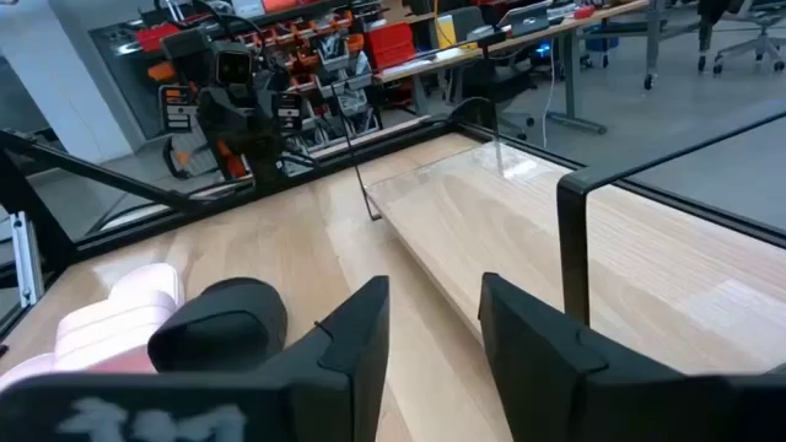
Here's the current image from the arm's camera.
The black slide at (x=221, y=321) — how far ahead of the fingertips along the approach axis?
~18.4 cm
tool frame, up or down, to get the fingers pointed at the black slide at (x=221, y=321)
down
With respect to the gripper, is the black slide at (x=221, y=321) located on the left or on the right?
left
